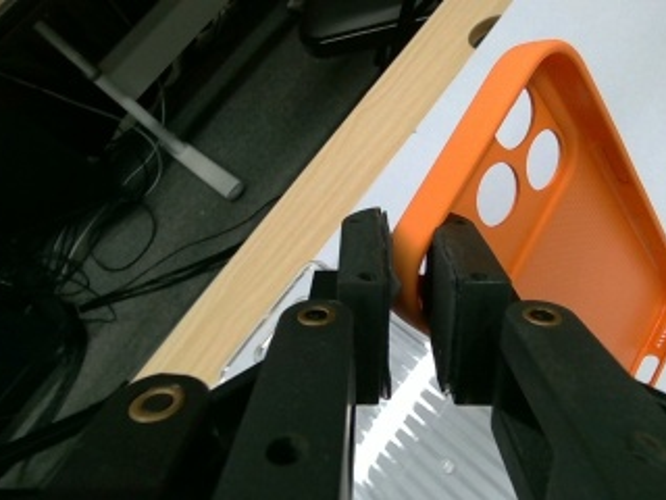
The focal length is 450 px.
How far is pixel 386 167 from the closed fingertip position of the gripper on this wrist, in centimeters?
29.5

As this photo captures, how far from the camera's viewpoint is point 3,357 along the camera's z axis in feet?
4.224

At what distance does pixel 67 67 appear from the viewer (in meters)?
1.479

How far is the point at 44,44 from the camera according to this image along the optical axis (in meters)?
1.409

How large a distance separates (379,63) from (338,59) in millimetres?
188

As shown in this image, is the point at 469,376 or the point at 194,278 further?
the point at 194,278

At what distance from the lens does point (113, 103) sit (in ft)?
5.320

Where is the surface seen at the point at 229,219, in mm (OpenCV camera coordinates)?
(-309, -92, 1416)

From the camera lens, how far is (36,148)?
4.655 feet

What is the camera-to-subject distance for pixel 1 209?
1570mm

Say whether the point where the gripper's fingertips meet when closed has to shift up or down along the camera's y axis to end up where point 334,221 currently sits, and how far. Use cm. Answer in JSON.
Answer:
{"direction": "up", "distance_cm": 2.8}

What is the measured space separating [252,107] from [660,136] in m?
1.483

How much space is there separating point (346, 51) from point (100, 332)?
43.87 inches

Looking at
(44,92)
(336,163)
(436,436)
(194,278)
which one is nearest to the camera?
(436,436)

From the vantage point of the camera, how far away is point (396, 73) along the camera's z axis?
0.472m

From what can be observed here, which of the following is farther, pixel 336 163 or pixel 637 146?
pixel 336 163

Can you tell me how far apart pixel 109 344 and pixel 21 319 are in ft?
0.747

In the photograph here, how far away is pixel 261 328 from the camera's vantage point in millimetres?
378

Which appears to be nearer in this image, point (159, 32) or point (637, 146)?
point (637, 146)

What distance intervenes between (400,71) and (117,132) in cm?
159.2

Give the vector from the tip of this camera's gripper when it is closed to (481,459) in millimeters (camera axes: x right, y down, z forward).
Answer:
(68, 122, 150)

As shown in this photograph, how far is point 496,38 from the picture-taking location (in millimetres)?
403

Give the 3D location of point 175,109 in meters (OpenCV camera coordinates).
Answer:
(-0.611, -0.553, 1.840)

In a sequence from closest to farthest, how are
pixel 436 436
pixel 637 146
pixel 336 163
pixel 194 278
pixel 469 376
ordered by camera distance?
pixel 469 376
pixel 436 436
pixel 637 146
pixel 336 163
pixel 194 278

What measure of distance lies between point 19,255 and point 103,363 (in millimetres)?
600

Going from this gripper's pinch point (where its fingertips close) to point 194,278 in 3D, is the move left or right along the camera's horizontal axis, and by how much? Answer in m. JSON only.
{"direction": "left", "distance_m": 0.423}

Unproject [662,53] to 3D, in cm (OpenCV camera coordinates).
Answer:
(25.4, -15.2, 32.2)
